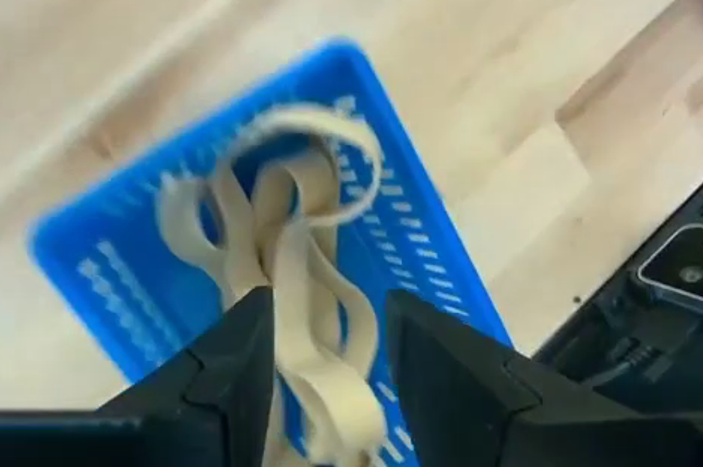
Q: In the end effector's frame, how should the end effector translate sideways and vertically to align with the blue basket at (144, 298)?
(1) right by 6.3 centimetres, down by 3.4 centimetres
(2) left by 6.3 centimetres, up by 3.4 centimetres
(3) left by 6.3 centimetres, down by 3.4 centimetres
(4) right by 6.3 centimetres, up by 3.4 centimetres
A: (3) left by 6.3 centimetres, down by 3.4 centimetres
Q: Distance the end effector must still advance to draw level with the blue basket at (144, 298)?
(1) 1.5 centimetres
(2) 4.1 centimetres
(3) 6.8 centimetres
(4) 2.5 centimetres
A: (3) 6.8 centimetres
